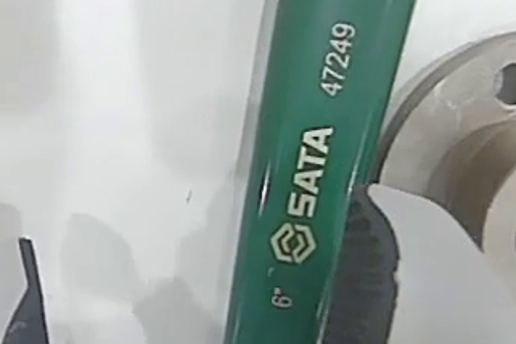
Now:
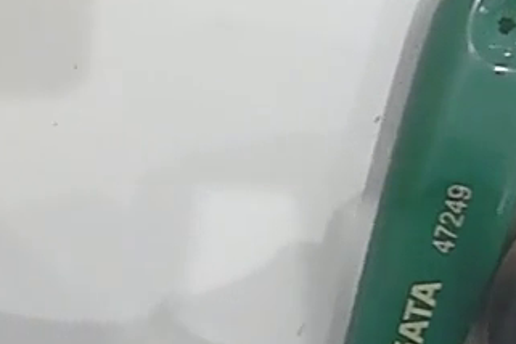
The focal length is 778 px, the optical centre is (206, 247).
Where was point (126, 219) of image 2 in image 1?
[8, 98]
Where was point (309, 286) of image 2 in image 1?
[196, 154]
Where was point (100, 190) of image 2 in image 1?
out of view
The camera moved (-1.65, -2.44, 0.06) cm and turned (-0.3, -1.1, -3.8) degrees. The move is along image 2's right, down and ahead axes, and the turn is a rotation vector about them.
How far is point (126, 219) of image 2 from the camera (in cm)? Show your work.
Same point in image 1: (8, 98)
Lens distortion: small
Without the rotation = (8, 98) rotated by (0.3, 1.1, 3.8) degrees = (34, 82)
Disparity in y = 82 − 219 = -137 px
Pixels from centre = 82 − 247 = -165 px
Depth = (focal length × move down − pixels from centre × move ahead) ÷ disparity = (778 × (-2.44) − (-165) × 0.06) ÷ (-137) = (-1898.32 − (-9.9)) ÷ (-137) = -1888.42 ÷ (-137) = 13.8 cm
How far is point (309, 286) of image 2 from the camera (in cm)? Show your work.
Same point in image 1: (196, 154)
Lens distortion: small
Without the rotation = (196, 154) rotated by (0.3, 1.1, 3.8) degrees = (217, 150)
Disparity in y = 150 − 286 = -136 px
Pixels from centre = 150 − 247 = -97 px
Depth = (focal length × move down − pixels from centre × move ahead) ÷ disparity = (778 × (-2.44) − (-97) × 0.06) ÷ (-136) = (-1898.32 − (-5.82)) ÷ (-136) = -1892.5 ÷ (-136) = 13.9 cm
